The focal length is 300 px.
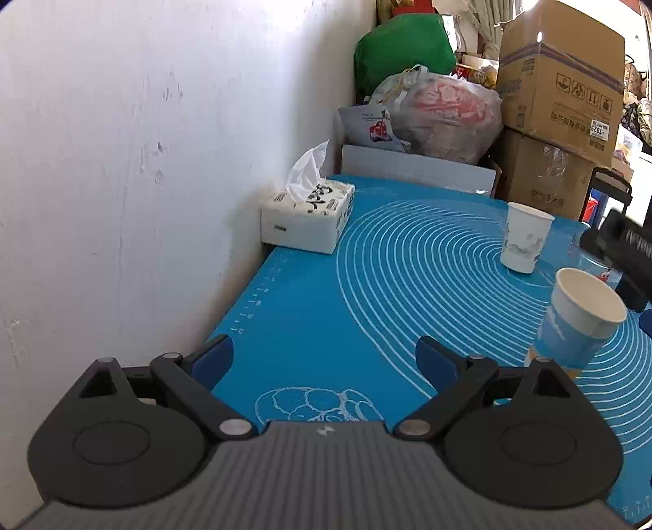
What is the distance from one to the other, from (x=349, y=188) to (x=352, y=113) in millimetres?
297

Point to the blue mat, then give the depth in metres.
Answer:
(367, 294), 0.291 metres

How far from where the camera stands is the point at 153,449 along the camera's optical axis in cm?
4.7

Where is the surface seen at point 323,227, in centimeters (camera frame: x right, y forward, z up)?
(-0.4, 33.2, 4.4)

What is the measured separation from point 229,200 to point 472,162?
595mm

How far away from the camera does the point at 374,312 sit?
26.7 centimetres

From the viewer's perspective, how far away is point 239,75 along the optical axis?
229 millimetres

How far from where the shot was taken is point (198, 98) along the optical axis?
0.613 feet

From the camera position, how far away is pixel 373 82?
0.737 metres

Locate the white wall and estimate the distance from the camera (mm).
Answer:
(143, 163), 153 mm

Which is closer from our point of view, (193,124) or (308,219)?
(193,124)

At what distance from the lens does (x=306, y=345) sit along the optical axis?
0.752 ft

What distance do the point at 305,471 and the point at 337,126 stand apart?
2.319 ft

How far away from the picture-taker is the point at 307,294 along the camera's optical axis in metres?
0.285

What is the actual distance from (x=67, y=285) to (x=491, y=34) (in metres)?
2.006

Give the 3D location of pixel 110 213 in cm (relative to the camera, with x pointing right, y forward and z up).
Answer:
(-12.0, 13.6, 3.0)

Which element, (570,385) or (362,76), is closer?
(570,385)

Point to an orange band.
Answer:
(574, 373)

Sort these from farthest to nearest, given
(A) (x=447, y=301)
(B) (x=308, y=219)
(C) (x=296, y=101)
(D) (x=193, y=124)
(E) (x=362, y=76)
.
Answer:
(E) (x=362, y=76) → (C) (x=296, y=101) → (B) (x=308, y=219) → (A) (x=447, y=301) → (D) (x=193, y=124)

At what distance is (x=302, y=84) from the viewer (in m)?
0.387

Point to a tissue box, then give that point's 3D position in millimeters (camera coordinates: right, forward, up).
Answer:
(308, 218), at (-21, 330, 53)
